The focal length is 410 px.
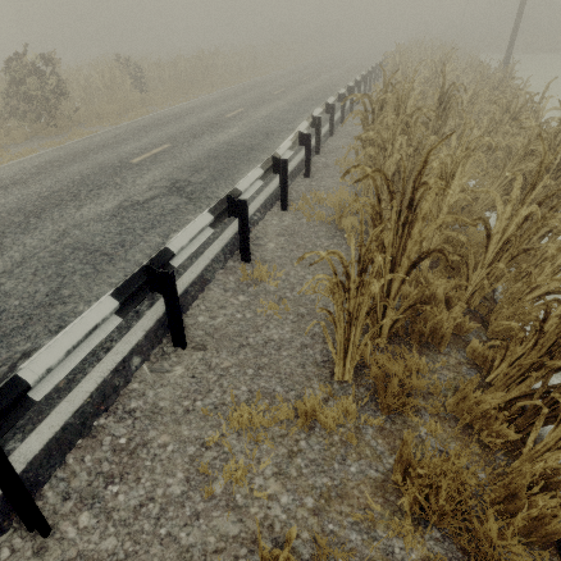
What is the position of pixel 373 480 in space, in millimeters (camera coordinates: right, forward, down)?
(671, 2928, 1468)

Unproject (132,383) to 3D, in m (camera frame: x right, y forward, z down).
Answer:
(-1.40, 3.71, 0.98)

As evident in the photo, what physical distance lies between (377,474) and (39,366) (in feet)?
8.31

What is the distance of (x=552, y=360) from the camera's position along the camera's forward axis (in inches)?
118

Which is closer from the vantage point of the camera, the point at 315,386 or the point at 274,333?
the point at 315,386

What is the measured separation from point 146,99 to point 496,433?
2122 cm

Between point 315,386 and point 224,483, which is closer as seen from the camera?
point 224,483

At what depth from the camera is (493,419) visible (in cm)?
327

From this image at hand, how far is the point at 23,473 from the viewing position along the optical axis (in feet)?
9.14

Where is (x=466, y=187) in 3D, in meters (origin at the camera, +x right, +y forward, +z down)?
(2.54, 5.93, -1.25)

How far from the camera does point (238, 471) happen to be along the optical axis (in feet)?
9.24

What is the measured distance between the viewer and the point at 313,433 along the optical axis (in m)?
3.29

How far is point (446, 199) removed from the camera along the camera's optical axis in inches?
203

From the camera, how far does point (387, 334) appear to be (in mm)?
4148

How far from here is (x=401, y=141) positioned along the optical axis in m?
6.91

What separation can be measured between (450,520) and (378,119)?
6456 mm

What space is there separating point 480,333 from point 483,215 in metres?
3.44

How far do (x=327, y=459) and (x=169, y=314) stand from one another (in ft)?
6.56

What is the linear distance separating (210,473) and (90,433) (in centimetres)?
111

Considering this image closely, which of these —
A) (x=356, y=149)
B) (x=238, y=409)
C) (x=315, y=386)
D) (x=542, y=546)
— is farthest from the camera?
(x=356, y=149)

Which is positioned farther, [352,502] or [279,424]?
[279,424]

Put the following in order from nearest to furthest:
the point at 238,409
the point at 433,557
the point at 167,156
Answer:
the point at 433,557 < the point at 238,409 < the point at 167,156
